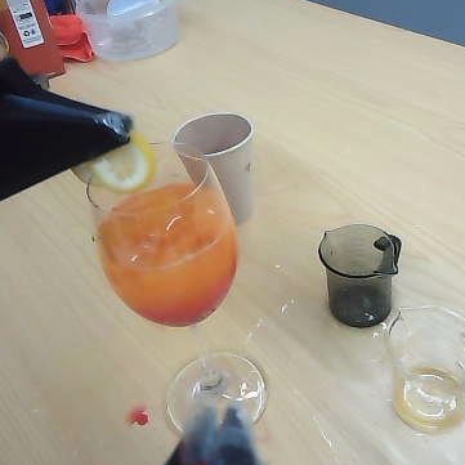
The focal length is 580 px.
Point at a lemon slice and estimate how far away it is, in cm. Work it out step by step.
Position in the image: (123, 170)
Edge pixels: (97, 183), (151, 151)
Size in pixels = √((151 - 97)² + (183 - 151)²) = 63 px
True size ≈ 3.4 cm
Depth = focal length · true size / size in pixels = 580 · 3.4 / 63 = 31.3 cm
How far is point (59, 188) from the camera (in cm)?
66.2
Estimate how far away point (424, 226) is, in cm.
54.4
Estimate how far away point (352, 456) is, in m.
0.379
